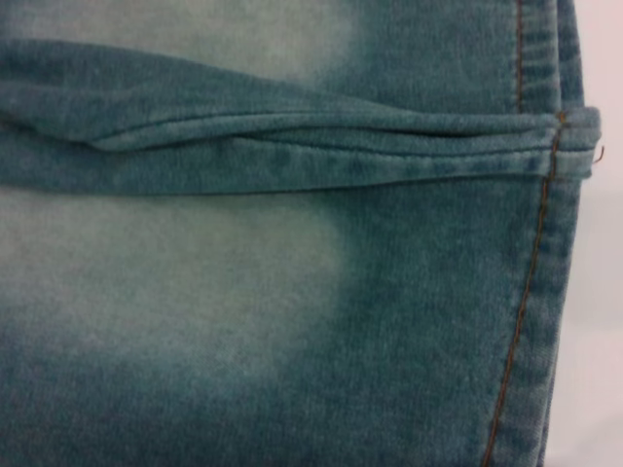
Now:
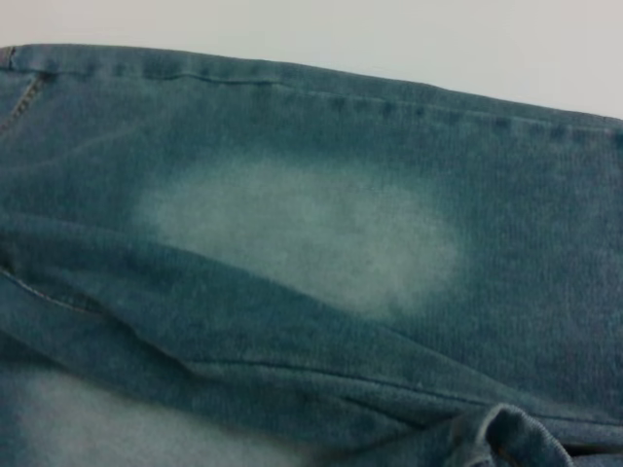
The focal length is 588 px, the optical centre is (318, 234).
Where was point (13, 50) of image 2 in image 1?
out of view
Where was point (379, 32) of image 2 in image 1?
out of view
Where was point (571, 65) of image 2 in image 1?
out of view
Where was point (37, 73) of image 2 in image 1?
out of view
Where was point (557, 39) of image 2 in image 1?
out of view
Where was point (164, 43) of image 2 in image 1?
out of view
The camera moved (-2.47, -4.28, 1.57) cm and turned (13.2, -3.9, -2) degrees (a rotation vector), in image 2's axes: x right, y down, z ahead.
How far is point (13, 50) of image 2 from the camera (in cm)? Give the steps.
Same point in image 1: out of view, so can't triangulate
Depth by eye ≈ 38.0 cm
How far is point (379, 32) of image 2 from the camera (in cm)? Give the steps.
Same point in image 1: out of view, so can't triangulate
Depth by eye ≈ 35.6 cm
